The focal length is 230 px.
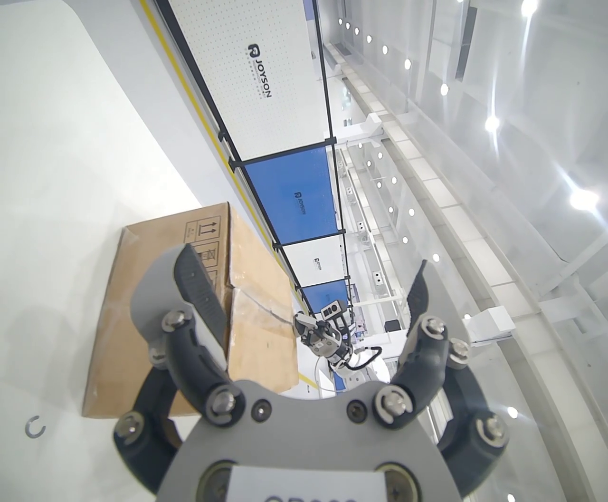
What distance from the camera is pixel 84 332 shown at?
0.776 feet

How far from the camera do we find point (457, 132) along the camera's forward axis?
6525 millimetres

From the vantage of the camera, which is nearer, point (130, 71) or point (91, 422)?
point (91, 422)

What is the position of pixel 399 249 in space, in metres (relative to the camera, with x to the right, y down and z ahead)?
(3.224, -0.062, 8.219)

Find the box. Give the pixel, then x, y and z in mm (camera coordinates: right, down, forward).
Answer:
[114, 308], at (-226, 66, 250)

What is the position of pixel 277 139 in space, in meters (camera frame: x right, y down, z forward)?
(-0.341, -1.147, 2.320)

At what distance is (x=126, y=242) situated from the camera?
0.296 meters

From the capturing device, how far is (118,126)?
32.8 centimetres

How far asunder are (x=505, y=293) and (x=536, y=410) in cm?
283.2

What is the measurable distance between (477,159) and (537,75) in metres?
2.444

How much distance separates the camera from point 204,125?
203.2cm

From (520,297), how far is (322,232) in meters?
6.025

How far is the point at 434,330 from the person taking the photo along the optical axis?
0.079 m

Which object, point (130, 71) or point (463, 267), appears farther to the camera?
point (463, 267)

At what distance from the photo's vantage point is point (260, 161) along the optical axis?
2.497m

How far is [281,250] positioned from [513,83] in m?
6.215

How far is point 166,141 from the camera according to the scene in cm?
146.8

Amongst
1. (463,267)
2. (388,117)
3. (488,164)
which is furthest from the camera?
(388,117)
